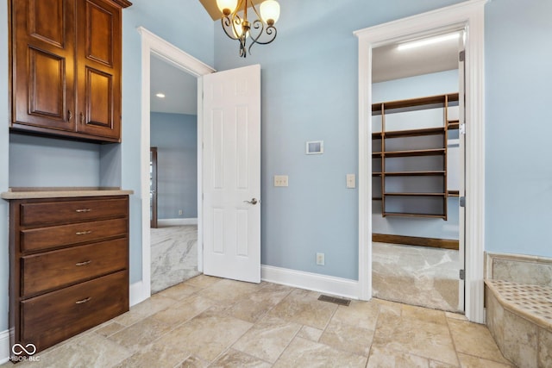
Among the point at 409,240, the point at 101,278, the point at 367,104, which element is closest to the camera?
the point at 101,278

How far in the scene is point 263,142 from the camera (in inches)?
112

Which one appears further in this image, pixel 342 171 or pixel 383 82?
pixel 383 82

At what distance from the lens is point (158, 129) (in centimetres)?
654

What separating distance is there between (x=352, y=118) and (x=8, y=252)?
2.71 m

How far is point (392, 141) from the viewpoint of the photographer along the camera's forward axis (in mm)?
4523

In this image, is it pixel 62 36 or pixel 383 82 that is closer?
pixel 62 36

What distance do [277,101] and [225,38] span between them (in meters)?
1.13

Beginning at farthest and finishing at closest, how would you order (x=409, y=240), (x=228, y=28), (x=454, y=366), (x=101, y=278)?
(x=409, y=240) > (x=228, y=28) > (x=101, y=278) > (x=454, y=366)

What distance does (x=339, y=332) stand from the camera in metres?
1.86

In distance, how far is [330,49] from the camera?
2.50 metres

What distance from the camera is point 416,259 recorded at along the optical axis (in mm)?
3578

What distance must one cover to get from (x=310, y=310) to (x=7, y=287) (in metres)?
2.08

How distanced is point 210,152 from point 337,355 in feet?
7.48

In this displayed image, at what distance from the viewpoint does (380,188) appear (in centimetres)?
461

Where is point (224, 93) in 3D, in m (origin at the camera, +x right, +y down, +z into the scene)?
(-0.58, -1.03, 2.89)

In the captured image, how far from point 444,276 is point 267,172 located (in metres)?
2.36

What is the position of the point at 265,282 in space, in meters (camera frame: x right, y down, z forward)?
(-0.12, 1.08, 2.79)

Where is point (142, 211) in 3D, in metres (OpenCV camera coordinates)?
(-1.23, 0.25, 2.35)

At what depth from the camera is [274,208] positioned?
2.81m

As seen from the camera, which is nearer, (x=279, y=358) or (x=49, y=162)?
(x=279, y=358)

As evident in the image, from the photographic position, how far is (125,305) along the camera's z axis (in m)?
2.10

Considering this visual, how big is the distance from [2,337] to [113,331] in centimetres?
58
